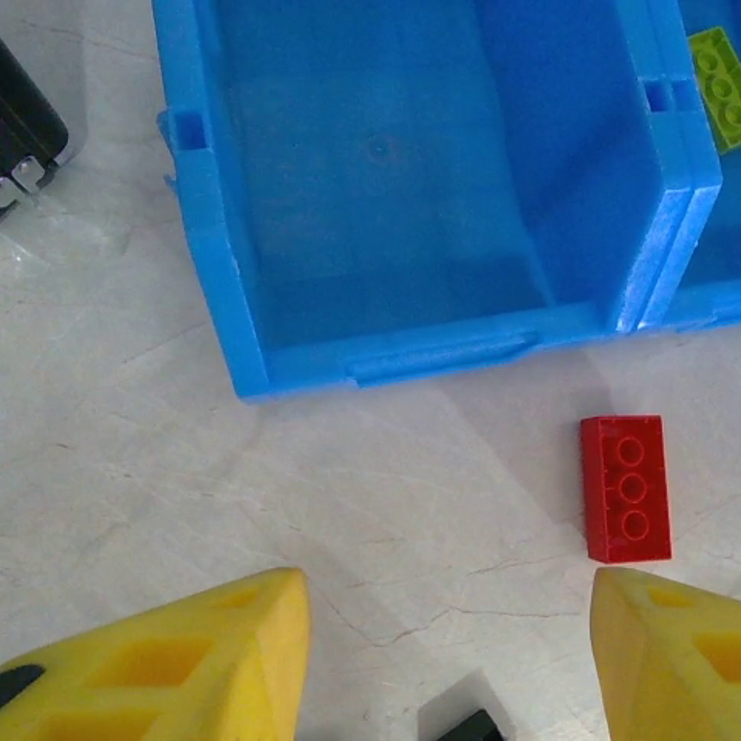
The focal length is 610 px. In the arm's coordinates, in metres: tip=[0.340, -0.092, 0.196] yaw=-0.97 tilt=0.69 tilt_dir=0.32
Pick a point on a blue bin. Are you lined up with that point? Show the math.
Blue bin: pixel (428, 186)
Going straight down, the gripper lands at: (359, 535)
Offset right in the picture ≈ 0.029 m
Offset up in the picture ≈ 0.162 m
Picture right, in the arm's axes = (cos(yaw), sin(yaw)) = (cos(-0.97), sin(-0.97)) = (0.565, -0.825)
Picture up, in the arm's axes = (-sin(yaw), cos(yaw)) = (0.825, 0.565)
Move = offset right × picture right + offset up × picture up = 0.029 × (0.565, -0.825) + 0.162 × (0.825, 0.565) = (0.150, 0.068) m
New position = tip + move = (0.340, -0.092) + (0.150, 0.068) = (0.490, -0.024) m
Distance to move = √(0.150² + 0.068²) = 0.165 m
Lined up (within 0.02 m)? 0.165 ≥ 0.02, so no
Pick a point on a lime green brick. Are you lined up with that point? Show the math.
Lime green brick: pixel (737, 115)
Going straight down, the gripper lands at: (359, 535)
Offset right in the picture ≈ 0.196 m
Offset up in the picture ≈ 0.215 m
Picture right, in the arm's axes = (cos(yaw), sin(yaw)) = (cos(-0.97), sin(-0.97)) = (0.565, -0.825)
Picture up, in the arm's axes = (-sin(yaw), cos(yaw)) = (0.825, 0.565)
Move = offset right × picture right + offset up × picture up = 0.196 × (0.565, -0.825) + 0.215 × (0.825, 0.565) = (0.288, -0.040) m
New position = tip + move = (0.340, -0.092) + (0.288, -0.040) = (0.628, -0.132) m
Distance to move = √(0.288² + (-0.040)²) = 0.291 m
Lined up (within 0.02 m)? 0.291 ≥ 0.02, so no
